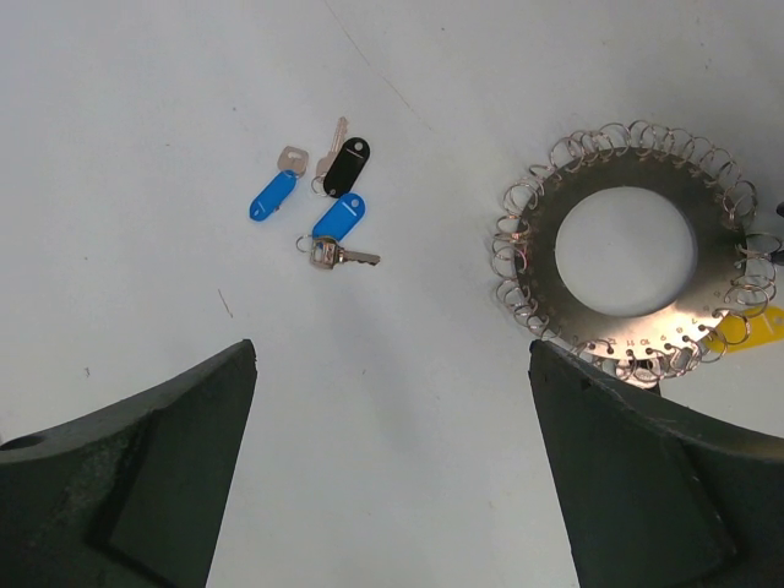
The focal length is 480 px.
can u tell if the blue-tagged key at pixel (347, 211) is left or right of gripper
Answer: left
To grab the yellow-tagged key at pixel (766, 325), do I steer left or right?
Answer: right
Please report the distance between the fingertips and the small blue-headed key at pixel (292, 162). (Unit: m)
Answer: roughly 0.261 meters
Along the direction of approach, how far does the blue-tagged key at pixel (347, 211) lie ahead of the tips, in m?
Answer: roughly 0.191 meters
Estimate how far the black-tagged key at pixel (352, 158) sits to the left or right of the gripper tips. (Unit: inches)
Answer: left 1.2 inches
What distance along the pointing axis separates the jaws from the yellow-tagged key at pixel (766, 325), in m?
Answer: roughly 0.088 meters
